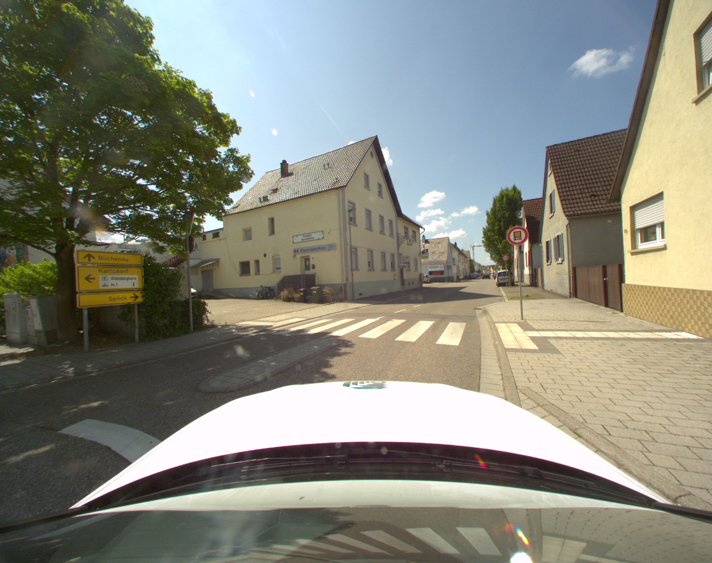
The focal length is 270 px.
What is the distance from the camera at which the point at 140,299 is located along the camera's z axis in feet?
25.5

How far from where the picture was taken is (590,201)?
13503mm

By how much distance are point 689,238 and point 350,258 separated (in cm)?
1587

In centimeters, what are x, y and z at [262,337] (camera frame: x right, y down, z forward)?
(-282, 162, 761)

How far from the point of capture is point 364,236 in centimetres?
2161

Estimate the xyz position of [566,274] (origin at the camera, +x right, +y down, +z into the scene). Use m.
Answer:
(11.29, -0.29, 14.66)

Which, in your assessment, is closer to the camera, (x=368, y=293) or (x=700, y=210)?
(x=700, y=210)

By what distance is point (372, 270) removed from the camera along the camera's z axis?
73.7 ft

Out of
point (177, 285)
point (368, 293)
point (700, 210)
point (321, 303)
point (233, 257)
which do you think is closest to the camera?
point (700, 210)

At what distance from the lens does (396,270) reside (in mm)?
27585

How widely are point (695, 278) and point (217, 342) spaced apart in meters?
11.1

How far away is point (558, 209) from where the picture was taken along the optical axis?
15619mm

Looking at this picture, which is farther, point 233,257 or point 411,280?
point 411,280

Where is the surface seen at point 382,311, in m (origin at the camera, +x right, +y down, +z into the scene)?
(0.97, 1.42, 12.04)

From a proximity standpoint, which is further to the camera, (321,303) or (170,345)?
(321,303)

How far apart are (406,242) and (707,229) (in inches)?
1025

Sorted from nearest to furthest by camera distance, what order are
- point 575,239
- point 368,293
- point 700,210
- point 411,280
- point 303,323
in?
point 700,210
point 303,323
point 575,239
point 368,293
point 411,280

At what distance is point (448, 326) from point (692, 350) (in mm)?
4610

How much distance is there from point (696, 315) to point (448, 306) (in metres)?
8.22

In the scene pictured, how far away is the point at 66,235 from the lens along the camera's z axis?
609cm

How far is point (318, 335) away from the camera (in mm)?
7346

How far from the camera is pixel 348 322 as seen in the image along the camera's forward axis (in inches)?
372

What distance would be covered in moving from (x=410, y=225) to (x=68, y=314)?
97.9ft
